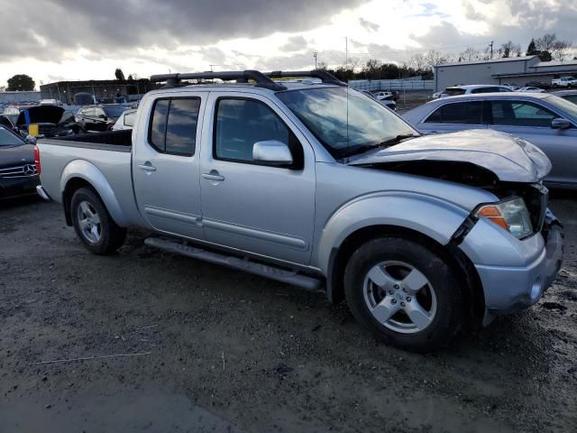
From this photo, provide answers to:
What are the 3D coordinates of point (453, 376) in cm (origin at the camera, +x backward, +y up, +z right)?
(-303, -101, 103)

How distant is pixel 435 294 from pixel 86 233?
416cm

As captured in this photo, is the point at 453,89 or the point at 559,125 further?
the point at 453,89

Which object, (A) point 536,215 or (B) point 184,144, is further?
(B) point 184,144

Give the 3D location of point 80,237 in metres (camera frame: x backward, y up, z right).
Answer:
(-5.62, -0.25, -2.42)

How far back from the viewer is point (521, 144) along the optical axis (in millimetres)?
3707

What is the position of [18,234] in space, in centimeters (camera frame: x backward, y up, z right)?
(-666, -26, -373)

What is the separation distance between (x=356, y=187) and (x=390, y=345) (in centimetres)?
111

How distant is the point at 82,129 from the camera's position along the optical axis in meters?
18.0

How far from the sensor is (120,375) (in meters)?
3.22

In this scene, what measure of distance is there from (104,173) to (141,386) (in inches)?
105

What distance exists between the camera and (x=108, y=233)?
17.3 ft

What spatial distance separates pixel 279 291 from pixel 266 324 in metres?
0.61

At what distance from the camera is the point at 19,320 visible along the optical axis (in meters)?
4.09

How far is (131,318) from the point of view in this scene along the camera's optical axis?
4.01 metres

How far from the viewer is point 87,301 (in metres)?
4.39

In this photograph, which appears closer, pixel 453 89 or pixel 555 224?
pixel 555 224

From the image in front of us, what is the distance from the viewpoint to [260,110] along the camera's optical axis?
3.87 metres

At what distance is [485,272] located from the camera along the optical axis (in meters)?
2.84

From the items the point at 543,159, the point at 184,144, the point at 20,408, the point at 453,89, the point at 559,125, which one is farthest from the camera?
the point at 453,89

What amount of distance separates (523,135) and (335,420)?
5.76 m

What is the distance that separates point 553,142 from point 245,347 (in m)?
5.44

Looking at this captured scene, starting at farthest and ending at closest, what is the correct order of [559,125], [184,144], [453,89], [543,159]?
[453,89] > [559,125] > [184,144] > [543,159]
